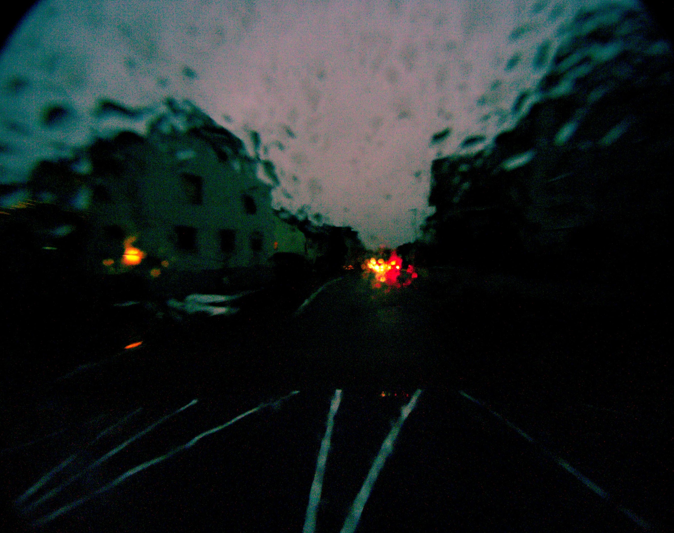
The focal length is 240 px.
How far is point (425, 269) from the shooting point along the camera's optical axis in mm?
19867

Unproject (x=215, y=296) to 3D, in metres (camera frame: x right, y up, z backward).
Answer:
(-5.27, -1.29, -10.44)

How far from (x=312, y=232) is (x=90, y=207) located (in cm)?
2395

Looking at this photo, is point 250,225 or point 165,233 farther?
point 250,225

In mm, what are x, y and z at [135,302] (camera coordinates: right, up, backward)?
(-8086, -1462, -9665)

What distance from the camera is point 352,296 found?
470 inches

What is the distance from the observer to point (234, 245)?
14078 millimetres

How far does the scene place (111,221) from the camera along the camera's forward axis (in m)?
10.6

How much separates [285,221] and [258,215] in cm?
1730

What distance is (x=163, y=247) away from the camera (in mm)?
10561

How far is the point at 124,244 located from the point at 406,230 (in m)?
26.8

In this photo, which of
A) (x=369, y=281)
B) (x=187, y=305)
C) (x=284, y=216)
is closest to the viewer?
(x=187, y=305)

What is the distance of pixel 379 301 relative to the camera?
9915 mm

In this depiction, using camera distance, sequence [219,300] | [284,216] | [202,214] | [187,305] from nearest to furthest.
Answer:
[187,305] → [219,300] → [202,214] → [284,216]

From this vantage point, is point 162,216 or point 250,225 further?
point 250,225

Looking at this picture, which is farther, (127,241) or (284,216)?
(284,216)

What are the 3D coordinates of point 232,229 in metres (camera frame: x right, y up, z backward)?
(-6.06, 2.16, -14.04)

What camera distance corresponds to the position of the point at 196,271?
1190cm

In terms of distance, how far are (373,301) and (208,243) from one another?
29.6ft

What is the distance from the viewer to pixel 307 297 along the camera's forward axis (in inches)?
490

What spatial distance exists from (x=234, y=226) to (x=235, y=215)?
2.39ft

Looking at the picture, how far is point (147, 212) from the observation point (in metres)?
10.0

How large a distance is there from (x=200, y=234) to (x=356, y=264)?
151 feet
